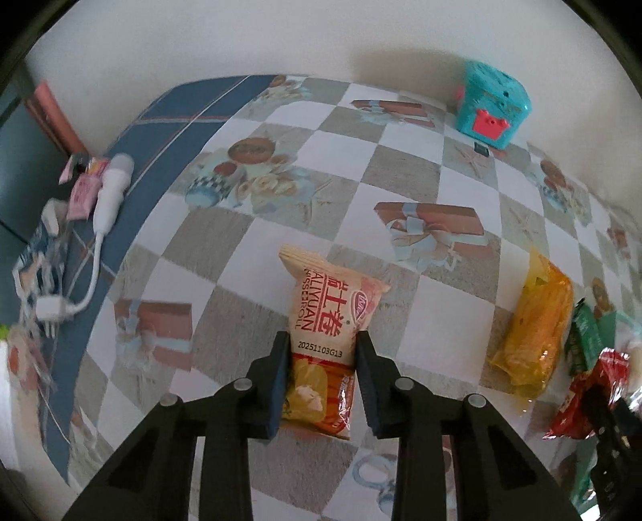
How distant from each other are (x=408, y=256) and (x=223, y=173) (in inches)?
7.21

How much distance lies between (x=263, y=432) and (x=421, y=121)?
0.316 metres

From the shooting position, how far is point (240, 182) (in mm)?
203

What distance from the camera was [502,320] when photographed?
14.6 cm

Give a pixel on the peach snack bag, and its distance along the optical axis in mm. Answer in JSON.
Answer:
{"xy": [328, 320], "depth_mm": 105}

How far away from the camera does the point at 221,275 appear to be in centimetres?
17.1

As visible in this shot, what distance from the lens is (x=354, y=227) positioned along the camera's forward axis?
0.179 metres

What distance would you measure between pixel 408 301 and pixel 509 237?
122 millimetres

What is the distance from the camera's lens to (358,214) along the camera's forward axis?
0.183 meters

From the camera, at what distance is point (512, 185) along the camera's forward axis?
19.3 centimetres

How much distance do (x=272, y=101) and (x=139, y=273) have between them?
261 mm

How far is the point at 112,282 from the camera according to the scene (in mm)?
174

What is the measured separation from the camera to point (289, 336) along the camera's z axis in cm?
10.8

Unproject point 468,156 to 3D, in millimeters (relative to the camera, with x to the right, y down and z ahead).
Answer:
(161, -129, 208)

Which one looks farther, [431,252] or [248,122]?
[248,122]

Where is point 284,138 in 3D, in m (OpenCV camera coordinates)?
(-0.037, -0.140, 0.223)

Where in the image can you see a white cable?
(100, 224)

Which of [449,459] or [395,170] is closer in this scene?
[449,459]

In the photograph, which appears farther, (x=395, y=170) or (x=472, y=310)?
(x=395, y=170)
